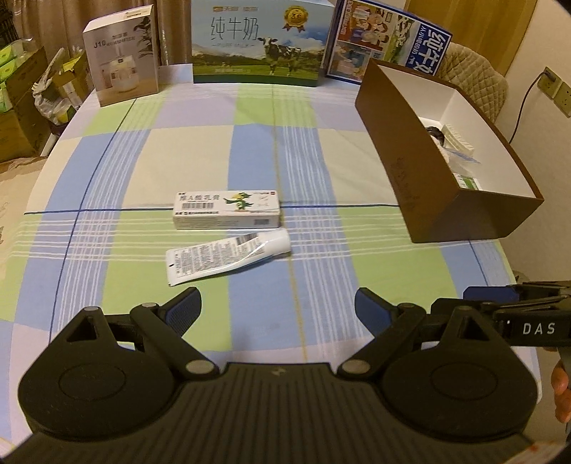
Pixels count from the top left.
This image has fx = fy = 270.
Operator: Can you estimate how far the white tube near (228,255) is from the white appliance box near (121,61)? Use a full sentence.
Robot: The vector from the white appliance box near (121,61) to the white tube near (228,255) has a length of 428 millimeters.
Operator: Can you estimate how far the white ointment carton near (227,209) is from point (218,277)? Use a full sentence.
Robot: The vector from point (218,277) to the white ointment carton near (227,209) has a length of 79 millimeters.
Operator: Can you estimate how far point (402,215) is from the padded chair near (475,79)? Use a full sentence.
Robot: The vector from the padded chair near (475,79) to point (402,215) has a length of 653 millimeters.
Operator: Can you estimate how far point (309,142) is from point (473,62)? Use a full sentence.
Robot: The vector from point (473,62) to point (309,142) has a length of 651 millimeters.
Operator: Can you estimate how far point (492,193) is from point (404,91)? Use a full sentence.
Robot: The vector from point (404,91) to point (492,193) has a length of 345 millimeters.
